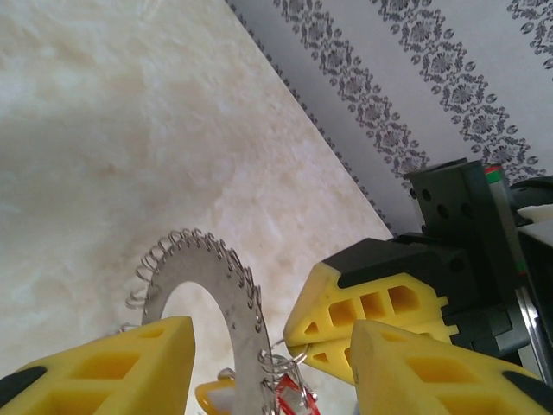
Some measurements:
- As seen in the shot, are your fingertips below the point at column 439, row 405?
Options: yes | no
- no
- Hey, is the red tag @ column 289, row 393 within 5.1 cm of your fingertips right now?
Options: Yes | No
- No
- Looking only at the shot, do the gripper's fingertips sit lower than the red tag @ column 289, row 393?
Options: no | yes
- no
